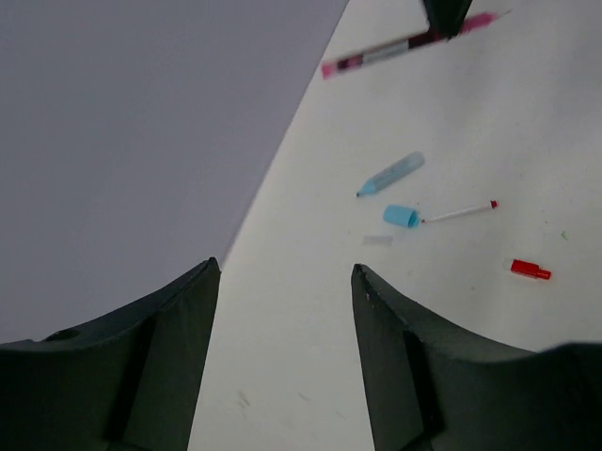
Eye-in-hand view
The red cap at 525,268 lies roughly 322mm from the fingertips.
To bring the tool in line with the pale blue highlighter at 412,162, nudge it right.
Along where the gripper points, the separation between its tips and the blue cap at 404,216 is 232mm.
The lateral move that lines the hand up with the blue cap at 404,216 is 138mm right.
